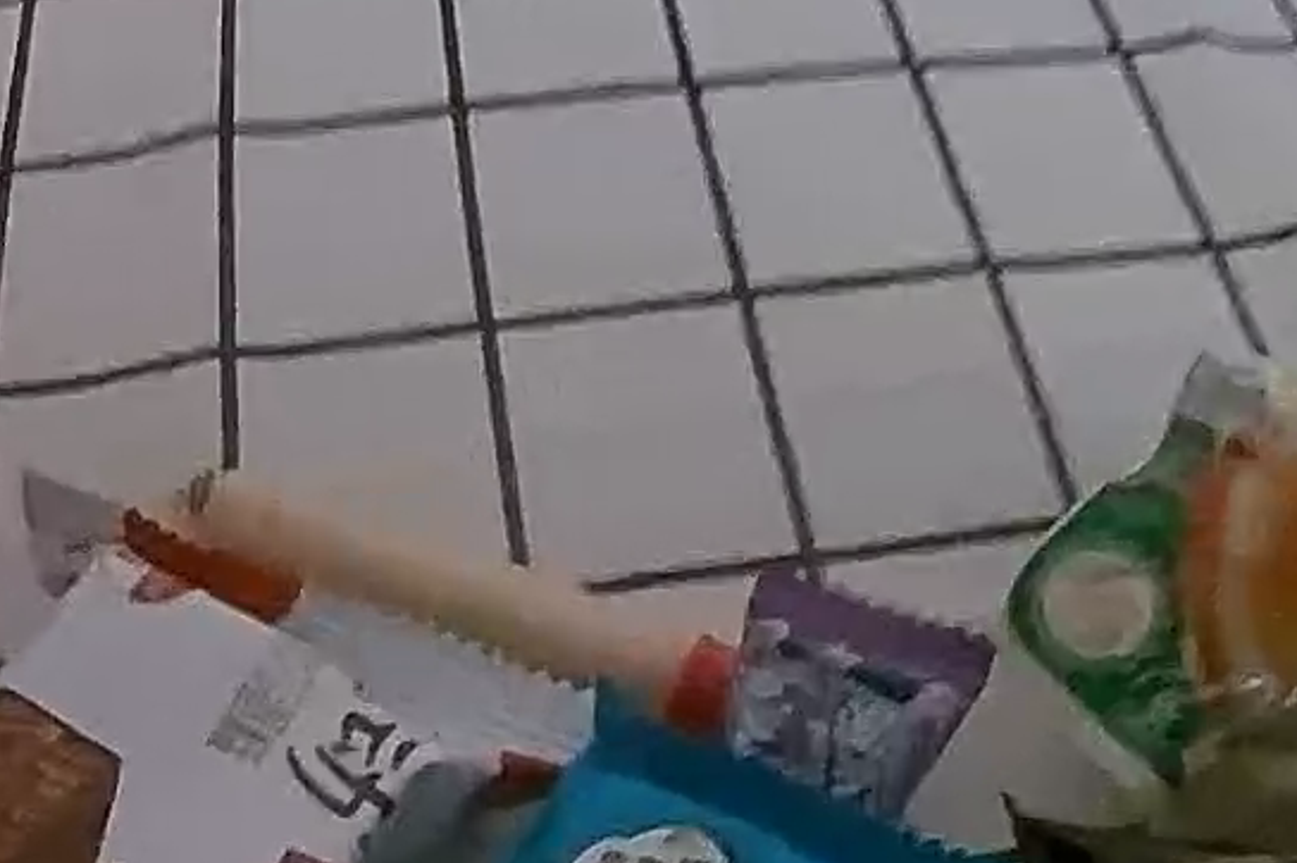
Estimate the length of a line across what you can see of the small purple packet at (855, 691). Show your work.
Real span ≈ 2.6 cm
Opposite edges: (739, 642), (952, 733)
Apparent span = √((952 − 739)² + (733 − 642)²) = 232 px
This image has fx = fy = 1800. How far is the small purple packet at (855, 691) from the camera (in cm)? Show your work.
Depth = focal length × real span ÷ apparent span = 1800 × 2.6 ÷ 232 = 20.2 cm
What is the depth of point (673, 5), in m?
0.297
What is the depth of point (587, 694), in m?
0.210
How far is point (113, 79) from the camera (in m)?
0.276
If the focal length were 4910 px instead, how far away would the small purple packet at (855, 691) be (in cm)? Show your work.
Depth = focal length × real span ÷ apparent span = 4910 × 2.6 ÷ 232 = 55.0 cm
